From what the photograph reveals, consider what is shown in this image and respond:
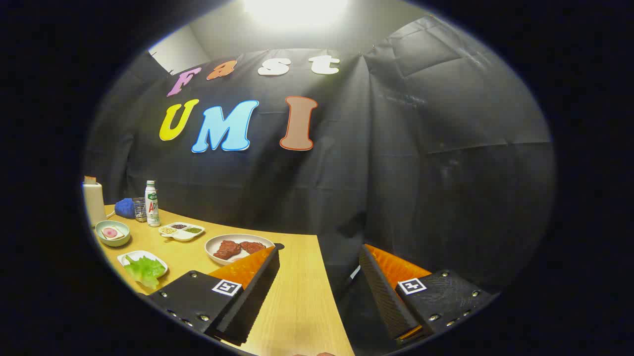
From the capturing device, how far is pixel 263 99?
623 millimetres

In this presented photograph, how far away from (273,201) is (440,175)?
27.15 inches

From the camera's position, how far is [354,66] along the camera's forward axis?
1.725 ft

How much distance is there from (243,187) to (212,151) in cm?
25.2

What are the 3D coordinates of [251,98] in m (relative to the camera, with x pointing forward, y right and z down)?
(0.617, -0.335, -0.473)

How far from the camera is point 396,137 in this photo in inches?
23.31

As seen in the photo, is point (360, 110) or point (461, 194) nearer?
point (461, 194)

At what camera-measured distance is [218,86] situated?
594 millimetres

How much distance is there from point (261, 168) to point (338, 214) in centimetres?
38.2

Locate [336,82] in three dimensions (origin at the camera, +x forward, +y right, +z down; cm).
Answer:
(59.9, 6.6, -53.4)

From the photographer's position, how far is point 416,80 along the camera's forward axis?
0.48 meters

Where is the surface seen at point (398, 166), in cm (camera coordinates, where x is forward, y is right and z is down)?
(60.1, 30.8, -8.3)

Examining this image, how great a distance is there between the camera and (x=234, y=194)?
2.000ft

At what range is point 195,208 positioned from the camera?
1.917 ft

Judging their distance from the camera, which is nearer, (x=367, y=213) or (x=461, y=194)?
(x=461, y=194)

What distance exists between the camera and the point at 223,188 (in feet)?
1.98

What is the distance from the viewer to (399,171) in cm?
59.8

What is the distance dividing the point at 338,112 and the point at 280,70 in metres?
0.44

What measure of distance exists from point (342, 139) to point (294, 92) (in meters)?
0.35

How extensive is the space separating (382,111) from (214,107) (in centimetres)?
79.8

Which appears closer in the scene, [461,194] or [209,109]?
[461,194]
